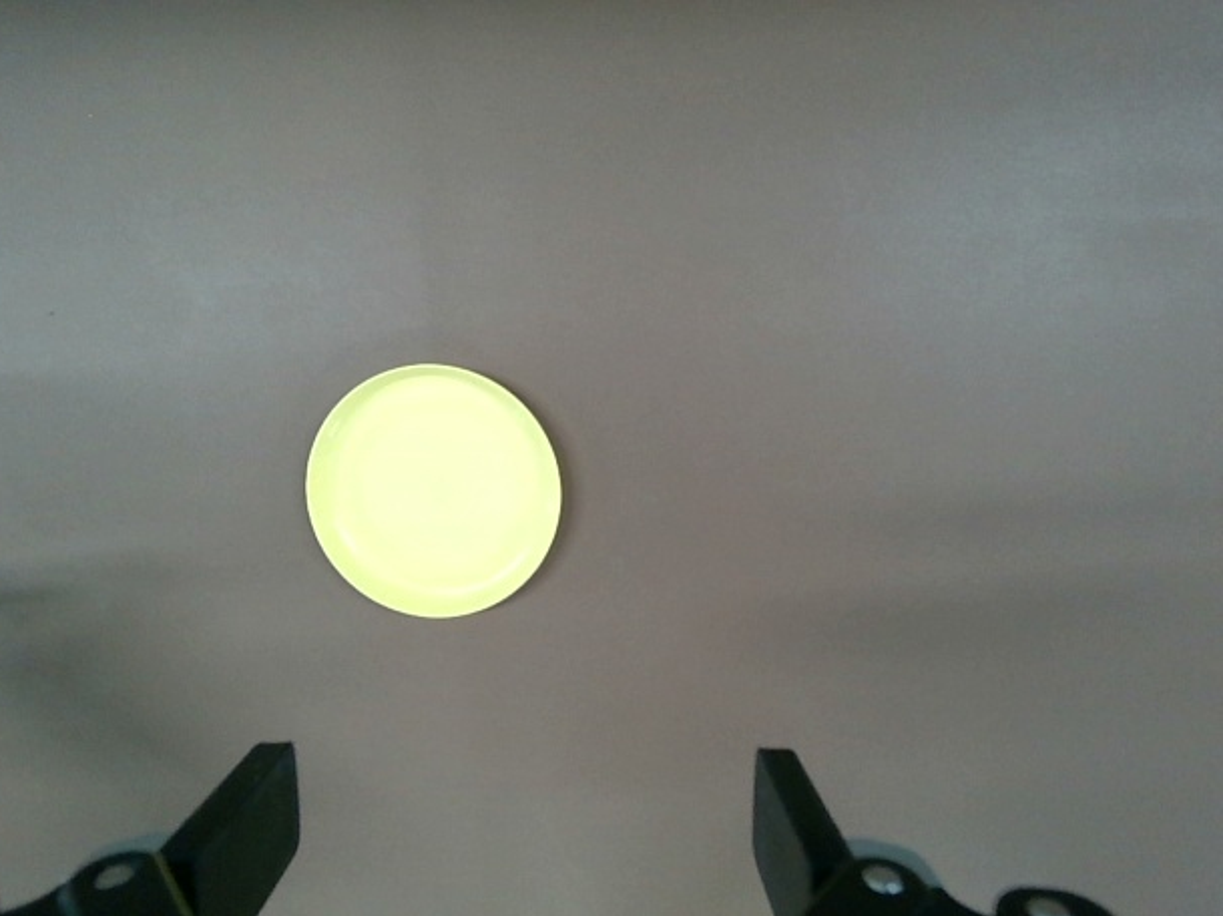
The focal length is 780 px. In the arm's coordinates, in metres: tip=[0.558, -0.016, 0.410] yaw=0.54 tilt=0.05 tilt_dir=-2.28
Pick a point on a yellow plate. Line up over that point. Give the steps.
Yellow plate: pixel (436, 489)
Where the gripper would land: (593, 493)
Error right in the image ≈ -0.114 m
Error up in the image ≈ 0.004 m
Image right, in the arm's axes = (cos(yaw), sin(yaw)) = (cos(0.54), sin(0.54)) = (0.858, 0.514)
Image up, in the arm's axes = (-sin(yaw), cos(yaw)) = (-0.514, 0.858)
Move = error right · image right + error up · image up = -0.114 · (0.858, 0.514) + 0.004 · (-0.514, 0.858) = (-0.100, -0.055) m
Target = tip + move = (0.558, -0.016) + (-0.100, -0.055) = (0.458, -0.071) m
Distance to move = √((-0.100)² + (-0.055)²) = 0.114 m
Lined up to begin with (within 0.02 m)? 0.114 ≥ 0.02, so no
